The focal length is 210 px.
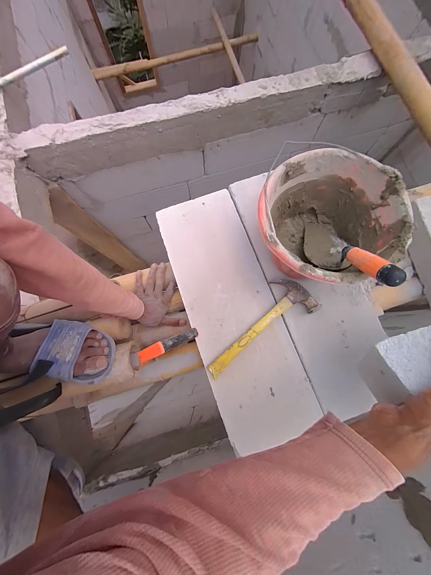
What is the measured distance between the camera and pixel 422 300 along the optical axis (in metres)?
0.56

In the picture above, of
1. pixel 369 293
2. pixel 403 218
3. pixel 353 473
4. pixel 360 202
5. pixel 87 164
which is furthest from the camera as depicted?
pixel 87 164

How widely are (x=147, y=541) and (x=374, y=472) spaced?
21.6 centimetres

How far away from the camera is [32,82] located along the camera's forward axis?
3.416ft

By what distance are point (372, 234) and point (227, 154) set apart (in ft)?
2.79

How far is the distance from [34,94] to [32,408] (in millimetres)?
1508

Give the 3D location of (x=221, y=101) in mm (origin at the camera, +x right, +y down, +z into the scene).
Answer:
(22, -703, 793)

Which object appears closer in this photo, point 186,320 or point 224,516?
point 224,516

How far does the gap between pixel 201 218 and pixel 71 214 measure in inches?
33.94

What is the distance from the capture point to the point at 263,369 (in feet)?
1.49

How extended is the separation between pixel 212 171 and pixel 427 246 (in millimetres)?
921

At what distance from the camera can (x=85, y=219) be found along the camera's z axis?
109.7 centimetres

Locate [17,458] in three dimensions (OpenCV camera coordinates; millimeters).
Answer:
(-303, 262, 321)

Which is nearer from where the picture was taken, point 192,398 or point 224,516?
point 224,516

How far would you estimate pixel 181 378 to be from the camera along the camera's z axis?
1580 mm

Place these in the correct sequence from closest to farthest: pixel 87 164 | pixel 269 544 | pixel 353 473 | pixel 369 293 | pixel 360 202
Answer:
pixel 269 544 < pixel 353 473 < pixel 360 202 < pixel 369 293 < pixel 87 164

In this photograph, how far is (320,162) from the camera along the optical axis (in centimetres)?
38.9

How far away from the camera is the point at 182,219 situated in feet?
1.72

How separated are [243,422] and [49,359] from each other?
1.282ft

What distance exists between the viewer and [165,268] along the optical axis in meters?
0.57

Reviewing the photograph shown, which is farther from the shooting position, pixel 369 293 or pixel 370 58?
pixel 370 58

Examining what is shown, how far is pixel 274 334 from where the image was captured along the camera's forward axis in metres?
0.47

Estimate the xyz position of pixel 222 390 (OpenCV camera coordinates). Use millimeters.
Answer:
(16, 217, 442)
